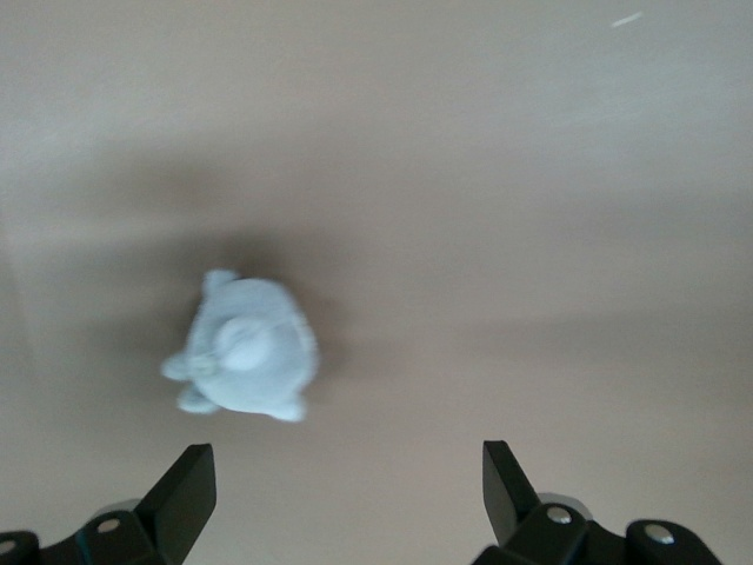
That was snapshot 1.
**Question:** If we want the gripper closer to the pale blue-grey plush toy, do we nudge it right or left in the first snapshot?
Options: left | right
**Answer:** left

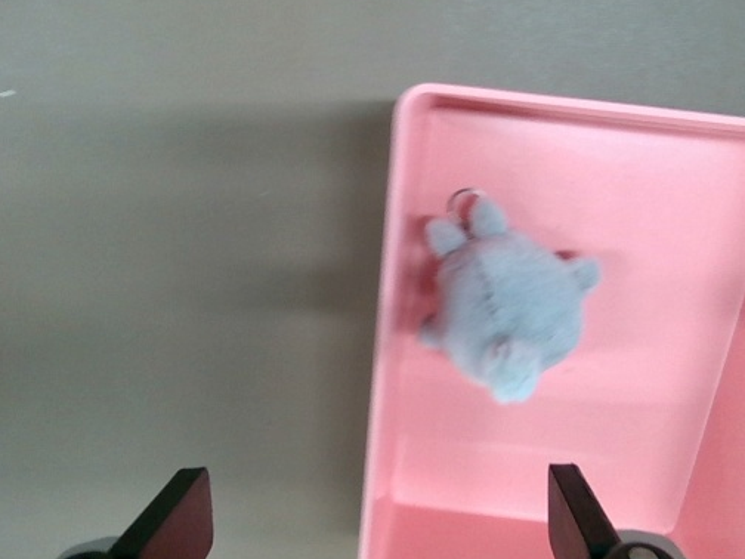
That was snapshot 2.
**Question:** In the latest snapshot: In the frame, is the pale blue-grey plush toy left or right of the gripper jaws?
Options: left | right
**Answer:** right

